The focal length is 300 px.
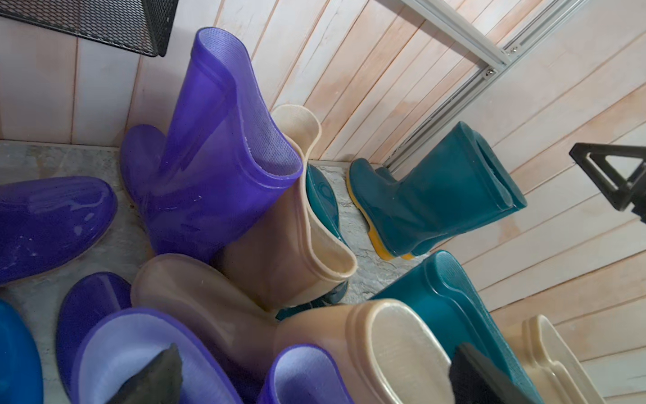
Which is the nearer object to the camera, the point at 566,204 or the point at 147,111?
the point at 147,111

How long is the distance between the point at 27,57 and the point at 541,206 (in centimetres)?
89.9

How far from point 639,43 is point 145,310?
32.84 inches

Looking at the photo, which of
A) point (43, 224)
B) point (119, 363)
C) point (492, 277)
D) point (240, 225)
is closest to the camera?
point (119, 363)

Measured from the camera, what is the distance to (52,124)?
389 mm

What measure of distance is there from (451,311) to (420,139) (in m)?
0.605

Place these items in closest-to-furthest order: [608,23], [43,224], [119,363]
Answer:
[119,363]
[43,224]
[608,23]

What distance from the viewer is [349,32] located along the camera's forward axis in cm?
47.8

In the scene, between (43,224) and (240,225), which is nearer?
(240,225)

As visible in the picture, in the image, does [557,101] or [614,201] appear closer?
[614,201]

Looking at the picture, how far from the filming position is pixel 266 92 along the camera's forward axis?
19.80 inches

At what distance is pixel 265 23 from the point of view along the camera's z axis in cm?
40.8

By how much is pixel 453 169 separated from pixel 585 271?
374 millimetres

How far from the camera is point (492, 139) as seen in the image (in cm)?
73.1

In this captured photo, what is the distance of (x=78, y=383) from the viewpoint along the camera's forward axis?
108 millimetres

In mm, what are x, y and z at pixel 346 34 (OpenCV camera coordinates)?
(37, -256, 478)

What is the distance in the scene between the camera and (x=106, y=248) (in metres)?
0.370

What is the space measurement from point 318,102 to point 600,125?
1.825 ft

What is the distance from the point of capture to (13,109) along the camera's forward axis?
1.157 feet

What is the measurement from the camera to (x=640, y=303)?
1.926 feet

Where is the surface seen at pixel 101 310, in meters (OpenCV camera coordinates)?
(-0.220, 0.100, 0.299)

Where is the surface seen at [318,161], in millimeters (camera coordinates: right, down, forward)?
(-11, -91, 709)

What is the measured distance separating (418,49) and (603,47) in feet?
1.169
